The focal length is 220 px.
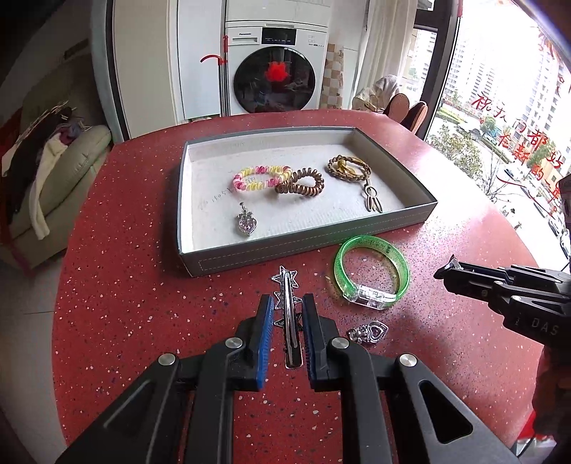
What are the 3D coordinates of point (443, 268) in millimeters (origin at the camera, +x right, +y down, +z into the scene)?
(127, 20, 146)

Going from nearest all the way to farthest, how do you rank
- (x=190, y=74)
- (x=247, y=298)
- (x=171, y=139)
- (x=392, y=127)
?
(x=247, y=298) < (x=171, y=139) < (x=392, y=127) < (x=190, y=74)

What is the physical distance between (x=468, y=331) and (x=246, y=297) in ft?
0.748

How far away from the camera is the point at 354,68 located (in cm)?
116.4

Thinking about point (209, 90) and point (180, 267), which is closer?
point (180, 267)

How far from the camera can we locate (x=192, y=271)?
0.572 ft

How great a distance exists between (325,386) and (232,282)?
0.136 meters

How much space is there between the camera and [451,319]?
0.168 meters

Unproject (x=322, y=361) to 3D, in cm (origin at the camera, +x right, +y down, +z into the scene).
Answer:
(1.2, 4.2, 7.0)

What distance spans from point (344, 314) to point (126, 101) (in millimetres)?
1145

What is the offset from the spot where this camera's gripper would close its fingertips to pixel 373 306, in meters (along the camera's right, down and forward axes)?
(0.073, 0.018, 0.042)

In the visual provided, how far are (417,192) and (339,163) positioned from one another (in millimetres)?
117

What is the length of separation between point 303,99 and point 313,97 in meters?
0.076

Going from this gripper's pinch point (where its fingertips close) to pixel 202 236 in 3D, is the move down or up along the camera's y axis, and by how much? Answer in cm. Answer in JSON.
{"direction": "up", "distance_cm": 4.2}

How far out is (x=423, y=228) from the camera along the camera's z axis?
0.245 m

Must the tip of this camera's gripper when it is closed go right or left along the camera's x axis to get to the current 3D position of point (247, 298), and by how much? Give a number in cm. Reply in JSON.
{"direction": "left", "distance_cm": 3.3}

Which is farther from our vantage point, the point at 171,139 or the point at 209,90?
the point at 209,90

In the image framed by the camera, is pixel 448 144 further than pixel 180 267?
Yes

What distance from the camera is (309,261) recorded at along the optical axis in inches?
7.98

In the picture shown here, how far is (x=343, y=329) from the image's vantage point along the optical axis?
0.539ft

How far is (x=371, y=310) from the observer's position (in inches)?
6.89

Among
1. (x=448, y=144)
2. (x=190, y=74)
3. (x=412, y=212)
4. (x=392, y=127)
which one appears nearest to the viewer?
(x=412, y=212)

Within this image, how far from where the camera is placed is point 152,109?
2.386ft

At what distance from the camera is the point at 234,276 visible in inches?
7.37

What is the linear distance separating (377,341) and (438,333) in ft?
0.230

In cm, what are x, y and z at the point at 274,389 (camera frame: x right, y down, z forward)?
(-0.9, 10.3, 13.2)

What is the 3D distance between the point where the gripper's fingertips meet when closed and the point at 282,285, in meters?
0.011
